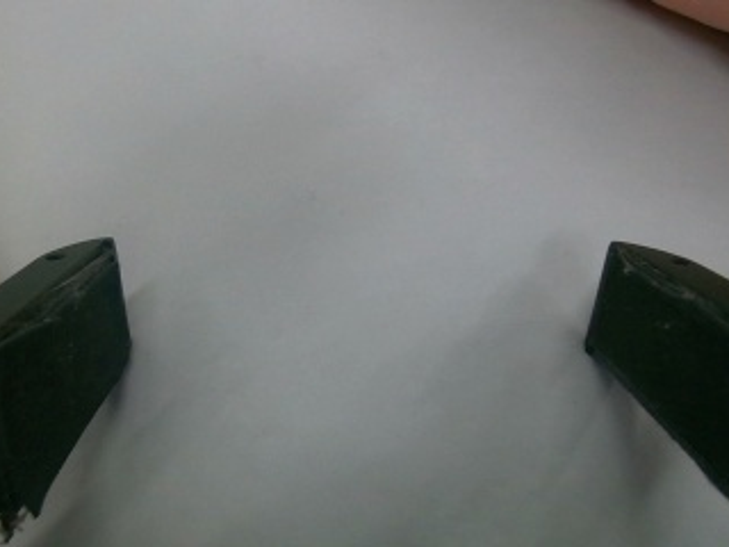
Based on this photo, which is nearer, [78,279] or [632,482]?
[78,279]

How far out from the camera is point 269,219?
0.353ft

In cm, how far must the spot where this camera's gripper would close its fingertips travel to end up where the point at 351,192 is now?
2.1

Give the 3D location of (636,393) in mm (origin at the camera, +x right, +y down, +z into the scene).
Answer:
(43, 19, 82)

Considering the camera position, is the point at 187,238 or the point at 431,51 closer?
the point at 187,238

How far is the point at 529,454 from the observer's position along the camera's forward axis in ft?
0.307

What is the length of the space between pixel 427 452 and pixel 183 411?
0.150 ft

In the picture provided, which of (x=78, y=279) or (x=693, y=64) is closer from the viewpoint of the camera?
(x=78, y=279)

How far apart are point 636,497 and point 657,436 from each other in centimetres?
1.2

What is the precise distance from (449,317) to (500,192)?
0.034 m

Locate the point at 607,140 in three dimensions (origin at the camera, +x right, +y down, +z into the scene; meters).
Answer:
(0.059, -0.032, 0.125)

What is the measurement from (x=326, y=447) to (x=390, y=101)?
0.273ft

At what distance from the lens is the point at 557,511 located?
0.295ft

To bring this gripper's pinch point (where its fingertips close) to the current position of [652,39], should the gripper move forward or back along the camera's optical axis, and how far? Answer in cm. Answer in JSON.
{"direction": "forward", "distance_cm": 2.7}

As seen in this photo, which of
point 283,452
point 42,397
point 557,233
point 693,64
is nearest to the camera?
point 42,397

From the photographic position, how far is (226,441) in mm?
89

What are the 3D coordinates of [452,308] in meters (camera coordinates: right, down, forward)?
(0.018, 0.007, 0.103)

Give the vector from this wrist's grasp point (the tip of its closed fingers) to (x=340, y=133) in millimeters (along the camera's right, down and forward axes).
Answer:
(-7, -36, 7)

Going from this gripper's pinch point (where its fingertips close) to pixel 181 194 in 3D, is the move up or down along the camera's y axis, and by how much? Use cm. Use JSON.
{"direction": "up", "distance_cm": 2.0}

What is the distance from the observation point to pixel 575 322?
0.105 meters

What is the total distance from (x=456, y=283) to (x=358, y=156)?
38 mm

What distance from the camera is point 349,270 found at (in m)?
0.105

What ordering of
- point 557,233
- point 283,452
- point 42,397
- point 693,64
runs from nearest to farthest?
point 42,397 < point 283,452 < point 557,233 < point 693,64

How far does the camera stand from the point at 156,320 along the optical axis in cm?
9.6

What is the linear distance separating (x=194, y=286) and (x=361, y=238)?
1.44 inches

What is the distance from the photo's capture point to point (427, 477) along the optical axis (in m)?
0.090

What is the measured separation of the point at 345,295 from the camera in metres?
0.102
